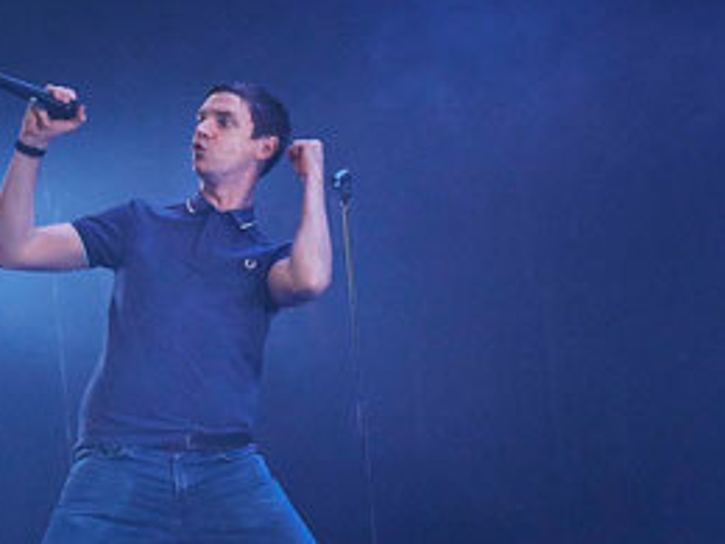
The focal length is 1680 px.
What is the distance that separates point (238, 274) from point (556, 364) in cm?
528

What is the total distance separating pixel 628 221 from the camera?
822 centimetres

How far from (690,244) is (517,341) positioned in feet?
3.45

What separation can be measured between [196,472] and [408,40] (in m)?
5.60

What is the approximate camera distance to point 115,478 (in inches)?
124

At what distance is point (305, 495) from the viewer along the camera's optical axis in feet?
29.4

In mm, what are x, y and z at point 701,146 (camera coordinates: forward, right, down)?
(8033, 1634, -610)

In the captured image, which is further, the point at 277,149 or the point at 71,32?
the point at 71,32

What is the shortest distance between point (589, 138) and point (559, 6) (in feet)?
2.14

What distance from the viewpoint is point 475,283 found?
28.3ft

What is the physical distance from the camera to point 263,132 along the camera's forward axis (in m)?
3.47

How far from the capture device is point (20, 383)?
30.6 feet

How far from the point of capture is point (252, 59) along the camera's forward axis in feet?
28.7

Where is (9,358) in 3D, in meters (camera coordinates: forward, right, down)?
(9.34, -1.89, 0.47)

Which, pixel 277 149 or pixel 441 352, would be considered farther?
pixel 441 352

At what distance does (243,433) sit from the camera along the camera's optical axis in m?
3.29

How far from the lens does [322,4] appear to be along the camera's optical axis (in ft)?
28.3

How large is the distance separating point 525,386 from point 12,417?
2.83 metres

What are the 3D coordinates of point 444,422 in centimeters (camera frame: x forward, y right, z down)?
(872, 43, 78)

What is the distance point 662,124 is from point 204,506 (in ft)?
17.5

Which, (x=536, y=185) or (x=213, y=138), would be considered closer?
(x=213, y=138)
